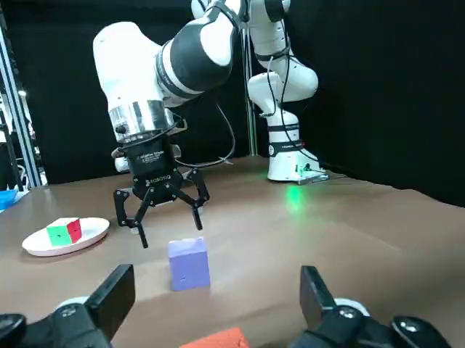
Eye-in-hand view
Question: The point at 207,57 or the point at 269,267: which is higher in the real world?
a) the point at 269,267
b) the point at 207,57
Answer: b

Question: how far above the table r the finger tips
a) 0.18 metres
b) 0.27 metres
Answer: a

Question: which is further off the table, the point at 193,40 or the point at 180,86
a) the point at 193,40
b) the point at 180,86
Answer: a

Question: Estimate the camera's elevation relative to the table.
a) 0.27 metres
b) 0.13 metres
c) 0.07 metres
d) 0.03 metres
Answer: a

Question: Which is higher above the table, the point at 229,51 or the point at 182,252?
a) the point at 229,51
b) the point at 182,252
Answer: a

